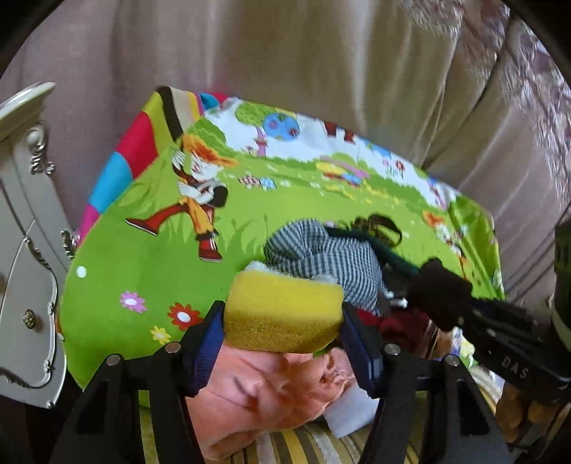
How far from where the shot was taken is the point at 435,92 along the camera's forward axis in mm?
375

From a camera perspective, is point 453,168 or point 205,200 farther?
point 453,168

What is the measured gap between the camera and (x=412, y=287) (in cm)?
15.5

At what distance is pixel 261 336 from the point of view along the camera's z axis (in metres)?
0.109

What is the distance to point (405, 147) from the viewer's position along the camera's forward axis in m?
0.577

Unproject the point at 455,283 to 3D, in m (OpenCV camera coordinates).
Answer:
(0.133, 0.028, 0.129)

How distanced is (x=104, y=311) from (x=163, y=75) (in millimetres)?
475

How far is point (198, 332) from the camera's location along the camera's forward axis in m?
0.088

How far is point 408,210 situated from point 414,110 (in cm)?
30.1

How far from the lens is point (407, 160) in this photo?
0.621 metres

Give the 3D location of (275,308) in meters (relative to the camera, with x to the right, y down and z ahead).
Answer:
(-0.003, 0.029, 0.101)

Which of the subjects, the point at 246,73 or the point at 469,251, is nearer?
the point at 246,73

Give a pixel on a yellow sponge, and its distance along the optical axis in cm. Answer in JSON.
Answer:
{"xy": [281, 311], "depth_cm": 10.1}

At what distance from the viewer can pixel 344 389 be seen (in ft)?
0.411

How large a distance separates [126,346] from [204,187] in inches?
9.91

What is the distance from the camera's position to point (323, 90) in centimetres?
44.7

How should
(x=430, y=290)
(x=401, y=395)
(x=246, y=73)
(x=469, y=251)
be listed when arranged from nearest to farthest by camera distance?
(x=401, y=395)
(x=430, y=290)
(x=246, y=73)
(x=469, y=251)

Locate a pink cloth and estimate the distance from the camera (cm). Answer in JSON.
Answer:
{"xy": [264, 389], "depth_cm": 11.0}

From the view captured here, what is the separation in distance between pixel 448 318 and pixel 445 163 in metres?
0.724
